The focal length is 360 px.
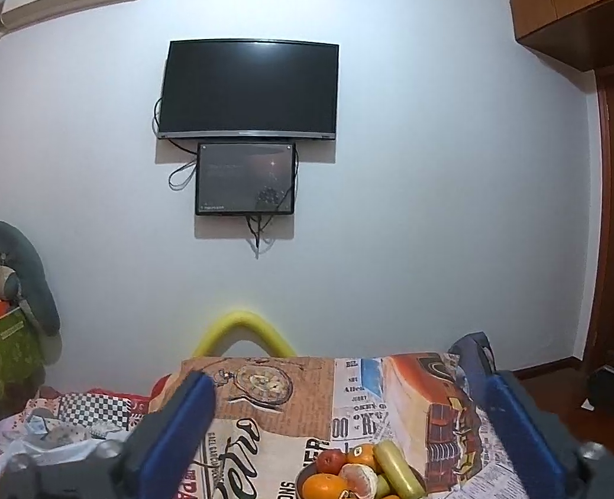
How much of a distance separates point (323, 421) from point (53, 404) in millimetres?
809

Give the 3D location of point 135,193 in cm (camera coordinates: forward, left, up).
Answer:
(139.3, 72.3, 24.2)

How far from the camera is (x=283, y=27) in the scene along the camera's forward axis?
1414 mm

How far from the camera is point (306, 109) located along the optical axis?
1400 millimetres

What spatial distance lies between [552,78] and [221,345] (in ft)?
7.693

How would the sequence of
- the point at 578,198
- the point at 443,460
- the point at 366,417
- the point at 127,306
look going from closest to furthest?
the point at 443,460 < the point at 366,417 < the point at 127,306 < the point at 578,198

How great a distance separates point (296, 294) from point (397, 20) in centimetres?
139.5

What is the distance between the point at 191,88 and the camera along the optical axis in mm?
1313

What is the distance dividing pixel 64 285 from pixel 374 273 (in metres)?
1.412

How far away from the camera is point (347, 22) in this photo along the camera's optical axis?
145.2 cm

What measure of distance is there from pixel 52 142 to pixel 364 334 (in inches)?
66.89

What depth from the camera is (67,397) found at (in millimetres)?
825

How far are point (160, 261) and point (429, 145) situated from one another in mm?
1294

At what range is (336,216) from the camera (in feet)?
5.053

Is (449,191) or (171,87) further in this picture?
(449,191)

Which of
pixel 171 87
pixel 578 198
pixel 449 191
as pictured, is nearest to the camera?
pixel 171 87

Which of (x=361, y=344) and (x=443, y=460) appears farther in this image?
(x=361, y=344)

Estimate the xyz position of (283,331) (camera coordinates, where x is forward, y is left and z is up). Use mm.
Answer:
(1554, 108, -353)

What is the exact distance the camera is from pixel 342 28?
4.769ft

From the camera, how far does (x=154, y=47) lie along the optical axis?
52.54 inches

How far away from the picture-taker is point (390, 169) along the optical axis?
61.32 inches

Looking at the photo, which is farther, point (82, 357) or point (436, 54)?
point (436, 54)

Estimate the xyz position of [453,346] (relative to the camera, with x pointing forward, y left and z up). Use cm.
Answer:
(159.3, -69.7, -46.3)
